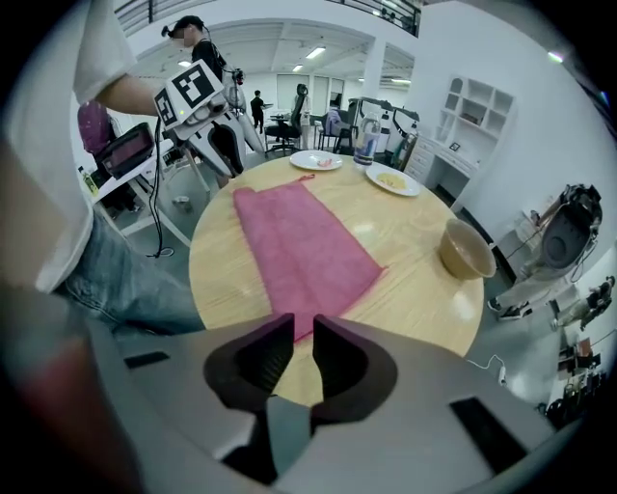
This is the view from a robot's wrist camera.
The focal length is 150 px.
### How far into the scene is the towel at column 299, row 241, counting from the camera in millimetres? Roughly is fine. Digits only.
215

### Is the spot at column 395, row 128 or the spot at column 303, row 248 the nearer one?
spot at column 303, row 248

### What is the distance between the camera and the spot at column 264, row 310 in millimetres? Roughly is fine. Digits only.
155

### Which is closer to where the photo was taken from, the spot at column 206, row 178 or the spot at column 243, row 138?
spot at column 243, row 138

### How much distance separates the camera from the spot at column 371, row 197 in millimetres? Roughly is fine. Digits only.
295

### How far away does the spot at column 306, row 280 sit from the point where this was shot in millimetres? Roughly is fine. Digits only.
179

